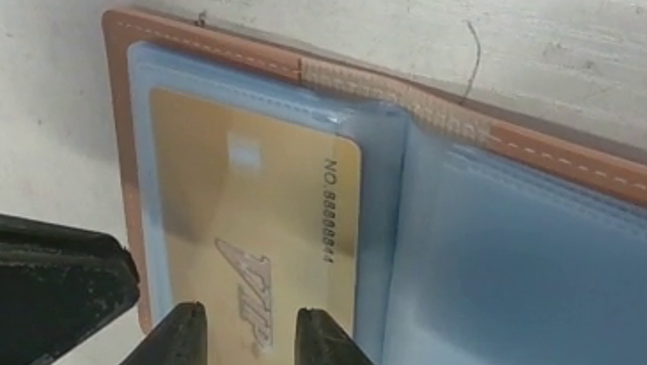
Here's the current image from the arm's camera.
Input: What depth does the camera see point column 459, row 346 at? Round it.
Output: Approximately 15 cm.
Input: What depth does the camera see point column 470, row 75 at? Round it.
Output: Approximately 14 cm.
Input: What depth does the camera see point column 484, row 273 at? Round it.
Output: Approximately 15 cm.
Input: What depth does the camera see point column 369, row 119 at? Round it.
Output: Approximately 15 cm.
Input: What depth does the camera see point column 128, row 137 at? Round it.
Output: Approximately 21 cm.
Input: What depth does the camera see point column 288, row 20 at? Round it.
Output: Approximately 16 cm.
